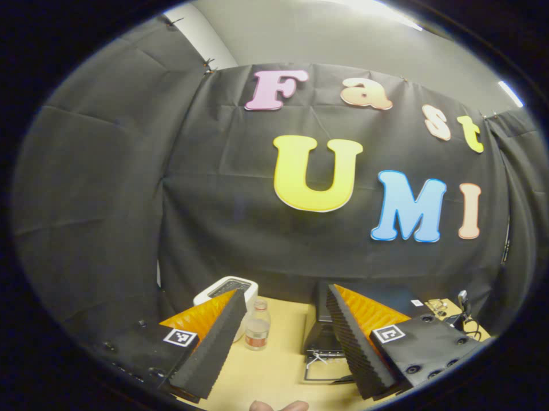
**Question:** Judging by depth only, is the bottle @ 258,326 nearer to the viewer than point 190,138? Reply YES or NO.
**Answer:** YES

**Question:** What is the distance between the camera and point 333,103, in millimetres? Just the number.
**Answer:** 697

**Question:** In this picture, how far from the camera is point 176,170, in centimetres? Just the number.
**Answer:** 76.5

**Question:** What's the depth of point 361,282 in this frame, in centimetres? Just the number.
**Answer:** 64.0

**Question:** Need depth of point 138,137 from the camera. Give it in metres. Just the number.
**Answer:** 0.539

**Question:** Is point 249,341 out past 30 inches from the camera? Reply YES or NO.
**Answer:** NO

